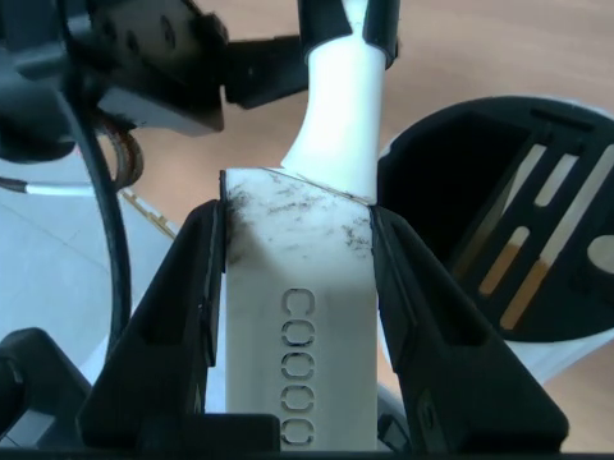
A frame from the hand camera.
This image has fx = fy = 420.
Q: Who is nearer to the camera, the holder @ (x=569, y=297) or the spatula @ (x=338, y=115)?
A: The spatula
